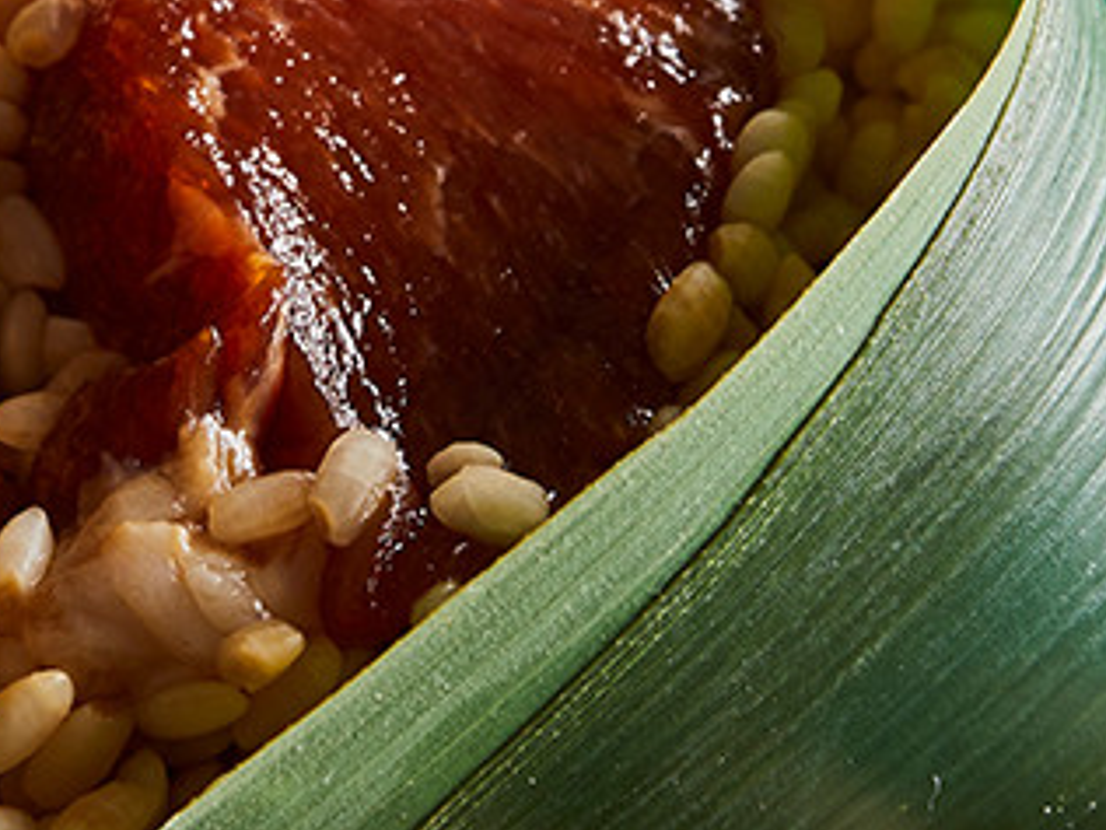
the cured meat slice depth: 17 cm
